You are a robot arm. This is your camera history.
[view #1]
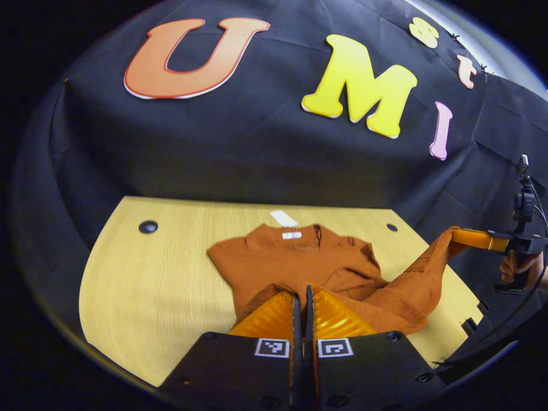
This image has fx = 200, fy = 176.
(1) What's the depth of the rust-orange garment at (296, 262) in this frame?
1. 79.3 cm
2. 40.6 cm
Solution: 2. 40.6 cm
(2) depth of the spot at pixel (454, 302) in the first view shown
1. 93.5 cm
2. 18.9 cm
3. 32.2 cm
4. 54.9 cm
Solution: 3. 32.2 cm
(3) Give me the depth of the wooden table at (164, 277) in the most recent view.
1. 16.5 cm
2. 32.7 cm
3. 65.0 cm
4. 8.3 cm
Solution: 2. 32.7 cm
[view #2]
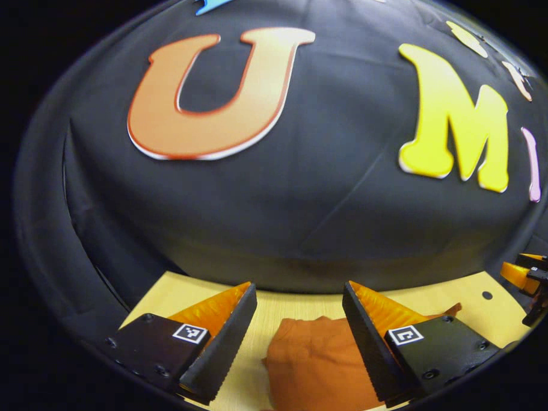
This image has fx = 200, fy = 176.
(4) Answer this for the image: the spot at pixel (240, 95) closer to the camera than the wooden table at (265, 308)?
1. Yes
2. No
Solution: 1. Yes
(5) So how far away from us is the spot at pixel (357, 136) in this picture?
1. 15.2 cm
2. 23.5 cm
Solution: 2. 23.5 cm
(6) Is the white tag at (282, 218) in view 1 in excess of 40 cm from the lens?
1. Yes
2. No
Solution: 1. Yes
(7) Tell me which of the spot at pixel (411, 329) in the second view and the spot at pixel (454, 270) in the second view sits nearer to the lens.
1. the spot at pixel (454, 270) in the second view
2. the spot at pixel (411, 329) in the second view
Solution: 2. the spot at pixel (411, 329) in the second view
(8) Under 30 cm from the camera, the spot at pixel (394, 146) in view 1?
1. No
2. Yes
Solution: 1. No
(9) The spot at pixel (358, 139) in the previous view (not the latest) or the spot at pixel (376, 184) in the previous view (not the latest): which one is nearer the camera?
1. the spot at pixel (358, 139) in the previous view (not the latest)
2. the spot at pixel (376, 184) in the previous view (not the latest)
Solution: 1. the spot at pixel (358, 139) in the previous view (not the latest)
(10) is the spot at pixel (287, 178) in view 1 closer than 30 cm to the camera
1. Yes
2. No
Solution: 2. No
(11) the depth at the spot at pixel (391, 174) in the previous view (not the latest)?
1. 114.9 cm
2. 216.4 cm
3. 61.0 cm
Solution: 3. 61.0 cm
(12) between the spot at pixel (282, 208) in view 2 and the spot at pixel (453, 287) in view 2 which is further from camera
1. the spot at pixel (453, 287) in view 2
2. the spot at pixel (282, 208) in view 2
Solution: 1. the spot at pixel (453, 287) in view 2
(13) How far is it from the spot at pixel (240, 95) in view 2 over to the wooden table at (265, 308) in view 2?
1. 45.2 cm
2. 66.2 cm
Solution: 1. 45.2 cm
